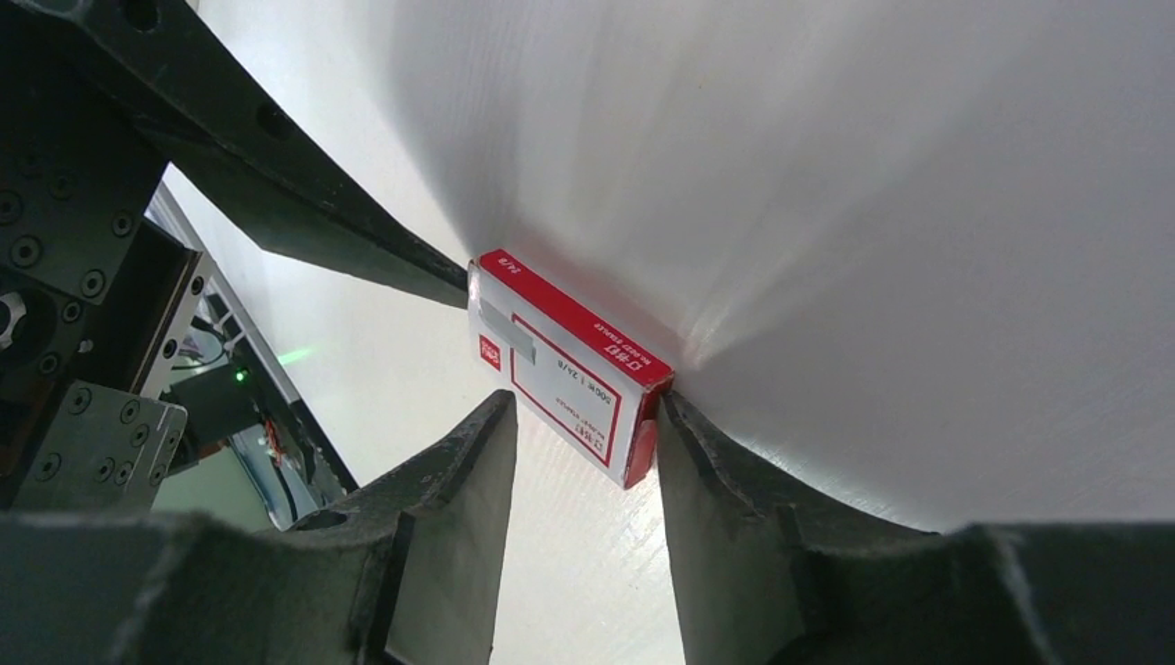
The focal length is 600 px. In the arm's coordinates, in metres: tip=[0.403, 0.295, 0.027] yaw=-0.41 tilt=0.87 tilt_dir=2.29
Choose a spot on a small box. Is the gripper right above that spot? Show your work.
Small box: pixel (581, 373)
Going straight down, the gripper lands at: (592, 397)
Error right in the picture ≈ -0.005 m
Error up in the picture ≈ 0.006 m
Picture right, in the arm's axes = (cos(yaw), sin(yaw)) = (cos(-0.41), sin(-0.41)) = (0.917, -0.399)
Picture up, in the arm's axes = (-sin(yaw), cos(yaw)) = (0.399, 0.917)
Move = error right × picture right + error up × picture up = -0.005 × (0.917, -0.399) + 0.006 × (0.399, 0.917) = (-0.002, 0.007) m
Target = tip + move = (0.403, 0.295) + (-0.002, 0.007) = (0.401, 0.302) m
Distance to move = √((-0.002)² + 0.007²) = 0.007 m
Lined up (within 0.02 m)? 0.007 < 0.02, so yes
